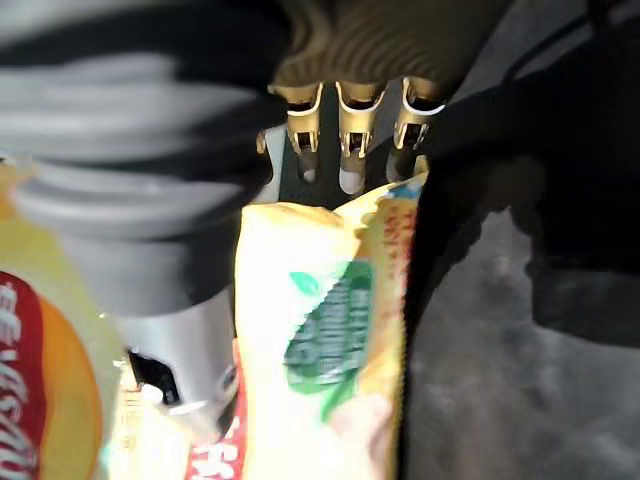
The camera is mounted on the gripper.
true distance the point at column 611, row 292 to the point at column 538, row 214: 4 cm.
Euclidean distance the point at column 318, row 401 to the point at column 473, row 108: 17 cm.
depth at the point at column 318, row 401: 14 cm.
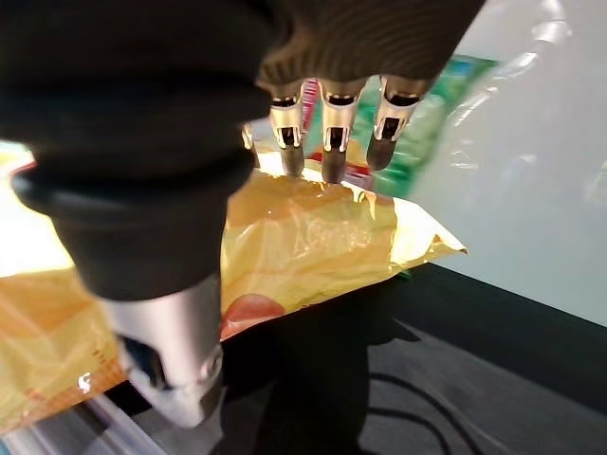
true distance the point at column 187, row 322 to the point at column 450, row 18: 9 cm.
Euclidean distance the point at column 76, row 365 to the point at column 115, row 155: 10 cm.
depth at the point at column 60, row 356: 11 cm.
